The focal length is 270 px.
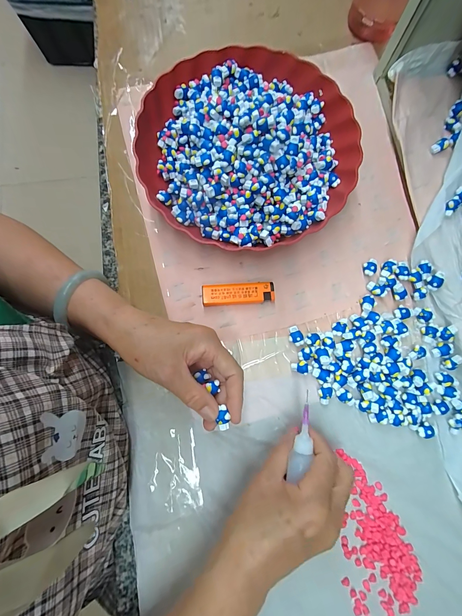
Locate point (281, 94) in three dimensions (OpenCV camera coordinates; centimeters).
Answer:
(6.0, -25.0, 32.0)

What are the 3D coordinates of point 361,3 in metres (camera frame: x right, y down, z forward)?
(0.171, -0.398, 0.357)

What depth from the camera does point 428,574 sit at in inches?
10.57

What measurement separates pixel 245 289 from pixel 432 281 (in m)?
0.209

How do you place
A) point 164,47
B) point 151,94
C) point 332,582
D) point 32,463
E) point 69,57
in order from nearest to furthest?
point 32,463 → point 332,582 → point 151,94 → point 164,47 → point 69,57

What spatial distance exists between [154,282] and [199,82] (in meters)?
0.244

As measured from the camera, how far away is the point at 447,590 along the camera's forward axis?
0.873 feet

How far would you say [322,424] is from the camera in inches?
11.49

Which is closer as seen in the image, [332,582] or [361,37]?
[332,582]

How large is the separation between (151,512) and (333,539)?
0.568ft

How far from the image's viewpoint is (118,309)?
24.7 centimetres

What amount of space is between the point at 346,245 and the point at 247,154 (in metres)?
0.156

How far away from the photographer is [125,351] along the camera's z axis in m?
0.230

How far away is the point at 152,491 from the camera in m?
0.275

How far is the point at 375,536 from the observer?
270 mm

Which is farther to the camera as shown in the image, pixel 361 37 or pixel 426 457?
pixel 361 37

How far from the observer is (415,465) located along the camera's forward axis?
28.3 cm

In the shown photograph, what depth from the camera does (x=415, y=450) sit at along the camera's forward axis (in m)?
0.284

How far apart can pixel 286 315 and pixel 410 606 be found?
0.992 feet

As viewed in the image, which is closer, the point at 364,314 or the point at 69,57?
the point at 364,314

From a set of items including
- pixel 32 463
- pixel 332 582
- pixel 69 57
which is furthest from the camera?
pixel 69 57

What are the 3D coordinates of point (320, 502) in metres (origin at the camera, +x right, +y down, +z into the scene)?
(0.068, 0.148, 0.207)

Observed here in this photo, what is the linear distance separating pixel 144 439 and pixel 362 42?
1.965 ft
